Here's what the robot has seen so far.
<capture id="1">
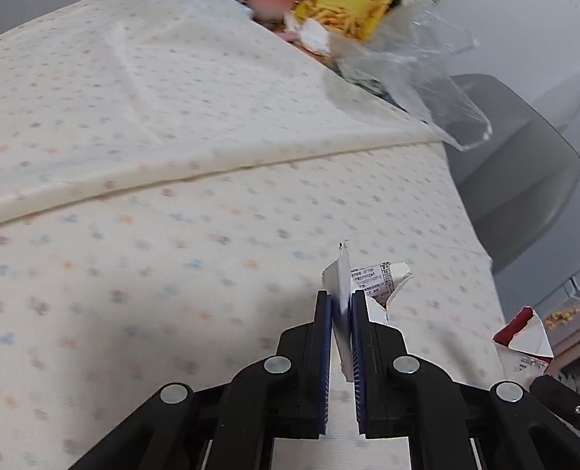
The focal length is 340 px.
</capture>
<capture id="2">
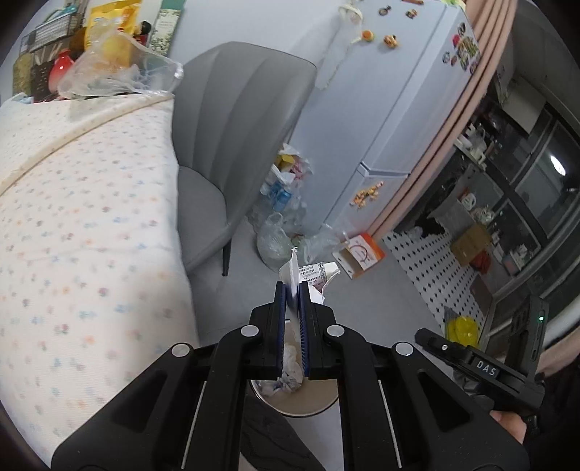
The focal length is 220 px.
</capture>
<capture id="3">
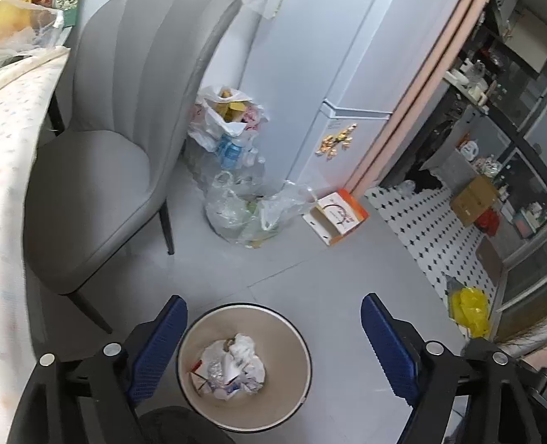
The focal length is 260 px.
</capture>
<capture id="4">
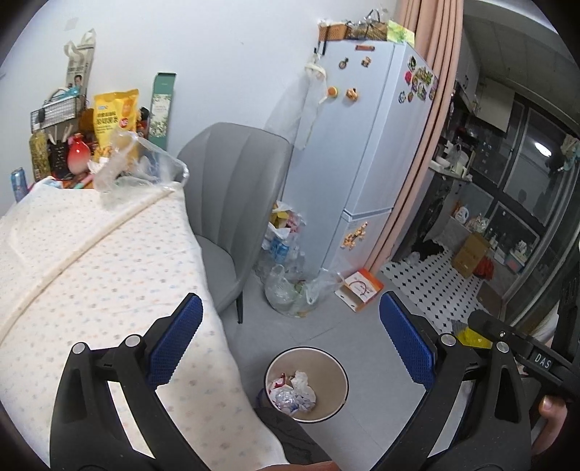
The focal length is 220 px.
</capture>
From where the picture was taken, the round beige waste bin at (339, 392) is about 21 inches away.
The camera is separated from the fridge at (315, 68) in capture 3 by 29 inches.
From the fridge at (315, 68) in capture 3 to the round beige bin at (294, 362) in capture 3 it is 34 inches.
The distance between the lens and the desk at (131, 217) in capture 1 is 8 inches.
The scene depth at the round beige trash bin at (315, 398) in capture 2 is 17 inches.
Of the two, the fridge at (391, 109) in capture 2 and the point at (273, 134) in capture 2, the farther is the fridge at (391, 109) in capture 2.
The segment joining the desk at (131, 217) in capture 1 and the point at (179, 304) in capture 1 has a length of 3 inches.
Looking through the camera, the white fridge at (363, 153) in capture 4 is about 35 inches away.
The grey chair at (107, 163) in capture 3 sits 20 inches from the camera.
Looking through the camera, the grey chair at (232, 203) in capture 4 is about 31 inches away.
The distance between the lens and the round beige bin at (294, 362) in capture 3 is 18 inches.
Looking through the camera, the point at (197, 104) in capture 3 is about 39 inches away.
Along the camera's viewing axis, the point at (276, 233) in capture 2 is 38 inches out.
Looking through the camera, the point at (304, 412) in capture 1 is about 3 inches away.
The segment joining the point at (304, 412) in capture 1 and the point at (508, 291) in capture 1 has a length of 50 inches.
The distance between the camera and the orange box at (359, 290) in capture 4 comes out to 51 inches.
